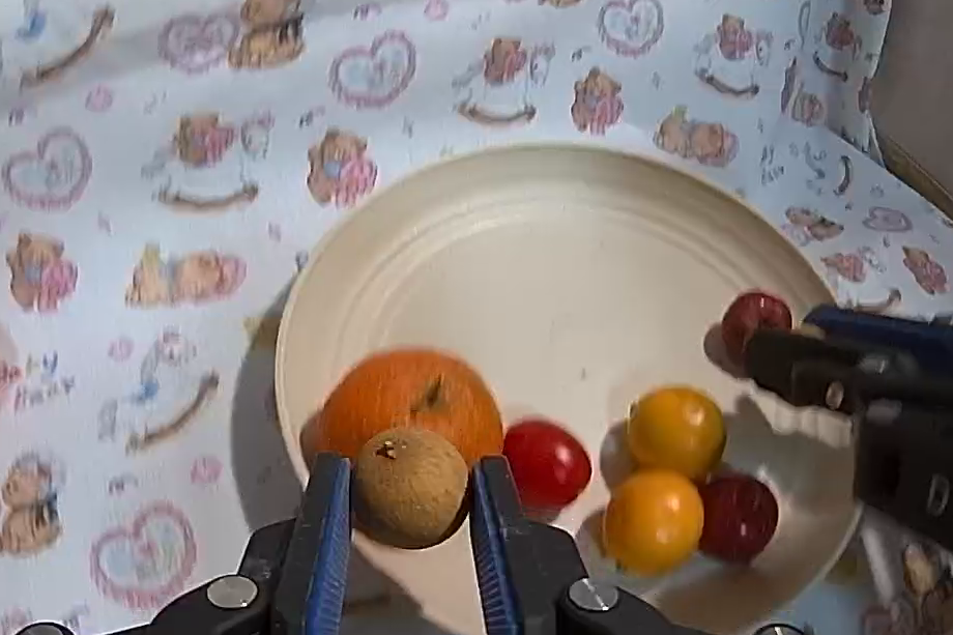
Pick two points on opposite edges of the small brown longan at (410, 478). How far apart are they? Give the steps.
Physical span ≈ 2.3 cm
Endpoints: (410, 426), (410, 548)
Span in pixels = 548 − 426 = 122 px
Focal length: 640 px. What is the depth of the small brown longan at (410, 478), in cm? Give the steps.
Distance = focal length × physical span / span in pixels = 640 × 2.3 / 122 = 12.1 cm
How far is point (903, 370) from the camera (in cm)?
10.4
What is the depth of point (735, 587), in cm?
14.9
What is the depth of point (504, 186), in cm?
24.5
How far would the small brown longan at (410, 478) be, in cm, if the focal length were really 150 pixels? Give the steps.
Distance = focal length × physical span / span in pixels = 150 × 2.3 / 122 = 2.8 cm
